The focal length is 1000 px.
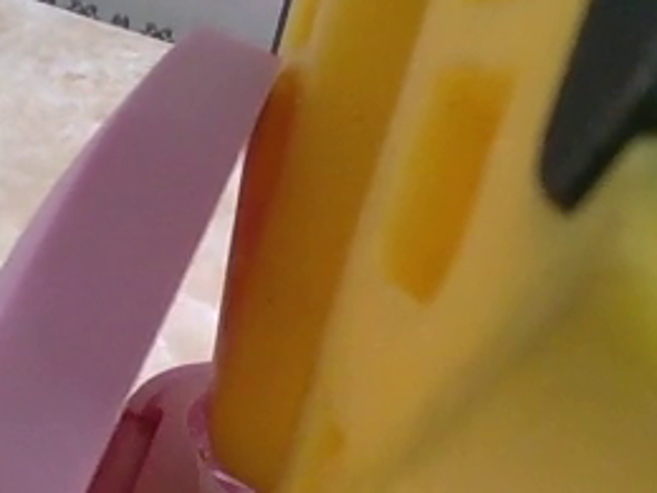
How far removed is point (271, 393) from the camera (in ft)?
0.239

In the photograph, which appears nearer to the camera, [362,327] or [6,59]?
[362,327]

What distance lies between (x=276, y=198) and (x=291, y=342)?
0.037ft

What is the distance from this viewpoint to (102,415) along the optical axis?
0.060m

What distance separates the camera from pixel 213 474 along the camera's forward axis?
0.088 metres

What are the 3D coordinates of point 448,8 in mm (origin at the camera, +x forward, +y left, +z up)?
(50, -6, 12)

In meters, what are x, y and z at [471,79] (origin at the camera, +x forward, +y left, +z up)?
(0.045, -0.006, 0.007)

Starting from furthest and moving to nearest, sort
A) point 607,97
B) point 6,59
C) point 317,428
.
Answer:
point 6,59 > point 317,428 > point 607,97

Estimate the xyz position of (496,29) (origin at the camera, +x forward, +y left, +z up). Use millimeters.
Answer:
(43, -7, 9)

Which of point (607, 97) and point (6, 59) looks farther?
point (6, 59)

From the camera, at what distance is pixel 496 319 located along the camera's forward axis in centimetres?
3.5

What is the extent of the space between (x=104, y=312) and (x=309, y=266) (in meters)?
0.018

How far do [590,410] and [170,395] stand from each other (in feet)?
0.218

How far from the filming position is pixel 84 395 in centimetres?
6.0

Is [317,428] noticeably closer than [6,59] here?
Yes

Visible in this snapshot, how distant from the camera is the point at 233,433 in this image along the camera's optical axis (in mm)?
73

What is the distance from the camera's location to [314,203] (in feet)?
0.246

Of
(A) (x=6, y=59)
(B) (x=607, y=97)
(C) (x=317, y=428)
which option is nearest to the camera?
(B) (x=607, y=97)

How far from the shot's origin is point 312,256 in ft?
0.243

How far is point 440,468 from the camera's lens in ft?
0.124

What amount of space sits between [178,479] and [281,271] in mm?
24

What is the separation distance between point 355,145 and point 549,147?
4.2cm

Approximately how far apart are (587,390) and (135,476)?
5.9cm
